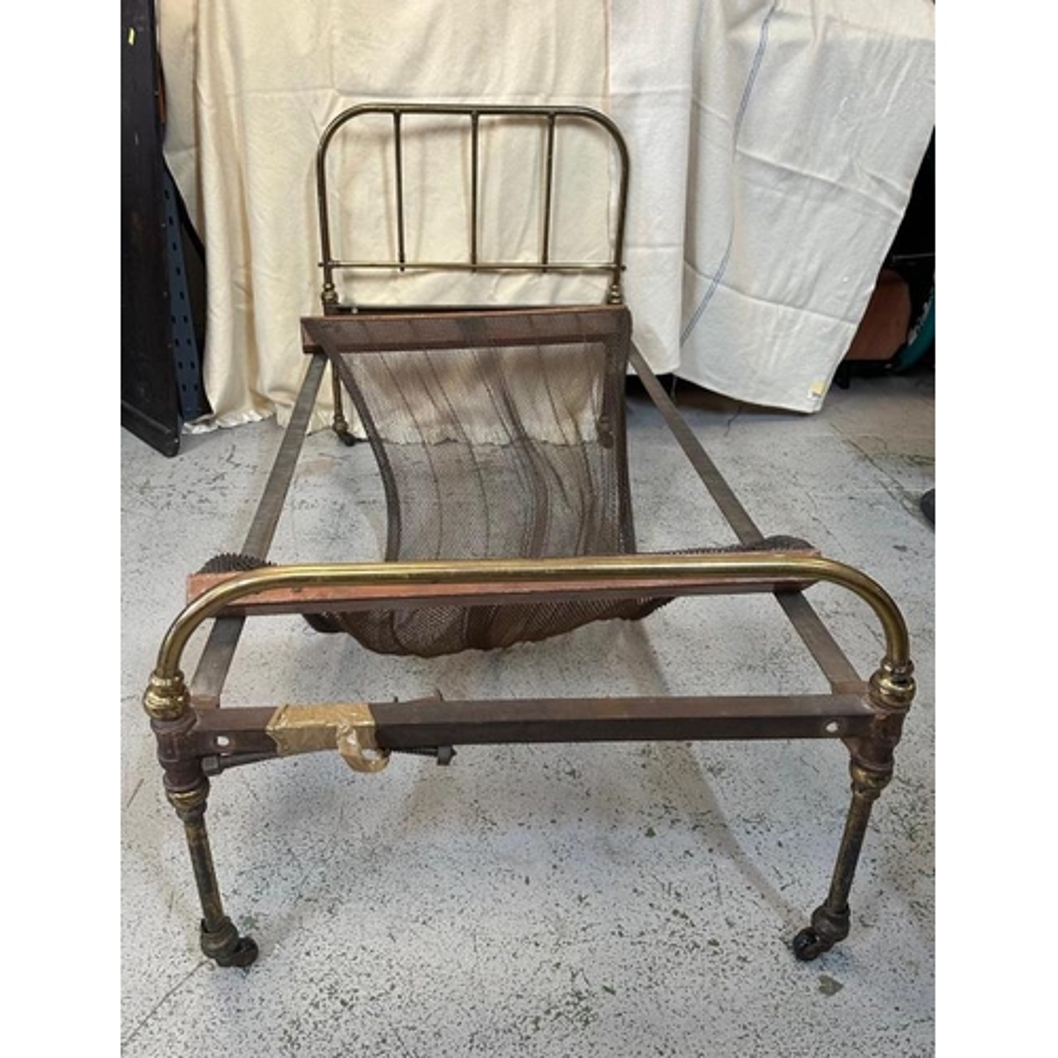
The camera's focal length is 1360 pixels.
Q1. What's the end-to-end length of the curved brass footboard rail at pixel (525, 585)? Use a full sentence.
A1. The span of the curved brass footboard rail at pixel (525, 585) along its longest direction is 3.0 feet.

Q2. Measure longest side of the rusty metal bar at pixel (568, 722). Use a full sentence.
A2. The longest measurement of the rusty metal bar at pixel (568, 722) is around 2.7 feet.

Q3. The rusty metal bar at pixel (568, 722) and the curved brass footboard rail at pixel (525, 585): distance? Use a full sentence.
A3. The direct distance between the rusty metal bar at pixel (568, 722) and the curved brass footboard rail at pixel (525, 585) works out to 0.7 feet.

